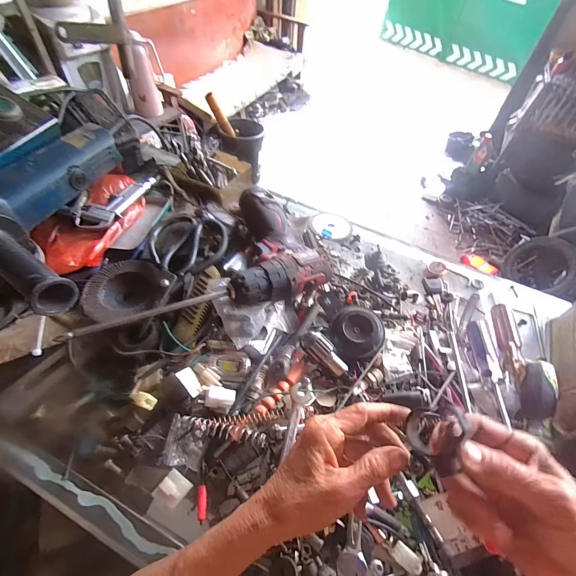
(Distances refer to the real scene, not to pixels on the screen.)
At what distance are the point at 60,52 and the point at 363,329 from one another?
1.926 meters

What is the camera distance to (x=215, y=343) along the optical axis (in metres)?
0.354

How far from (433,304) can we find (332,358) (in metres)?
0.191

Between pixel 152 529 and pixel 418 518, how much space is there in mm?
249

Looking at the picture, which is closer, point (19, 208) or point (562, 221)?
point (19, 208)

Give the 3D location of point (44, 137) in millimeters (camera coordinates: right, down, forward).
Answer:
(-321, -196, 433)

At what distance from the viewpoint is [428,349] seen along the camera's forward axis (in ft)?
1.285

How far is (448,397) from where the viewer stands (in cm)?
34.7

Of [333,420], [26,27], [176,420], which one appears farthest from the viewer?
[26,27]

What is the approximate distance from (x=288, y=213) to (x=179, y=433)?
39.3 cm

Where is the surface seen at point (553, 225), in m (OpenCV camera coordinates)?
(1.613, -0.367, 1.916)

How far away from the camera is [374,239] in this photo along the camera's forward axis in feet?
1.796

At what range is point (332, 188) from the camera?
2449 millimetres

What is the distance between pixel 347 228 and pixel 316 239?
0.078 metres

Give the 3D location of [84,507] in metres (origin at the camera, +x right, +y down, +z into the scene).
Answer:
(-0.189, 0.205, 0.270)

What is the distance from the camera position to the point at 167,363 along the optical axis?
338 millimetres

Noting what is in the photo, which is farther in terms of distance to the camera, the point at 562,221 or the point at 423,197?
the point at 423,197

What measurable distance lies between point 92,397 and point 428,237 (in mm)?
2248

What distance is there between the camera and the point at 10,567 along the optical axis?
0.873m

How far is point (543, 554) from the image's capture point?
18.0cm

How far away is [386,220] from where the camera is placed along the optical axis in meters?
2.293

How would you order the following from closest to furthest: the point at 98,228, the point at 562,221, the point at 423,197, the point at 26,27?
the point at 98,228 → the point at 26,27 → the point at 562,221 → the point at 423,197

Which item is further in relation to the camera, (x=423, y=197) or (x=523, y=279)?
(x=423, y=197)
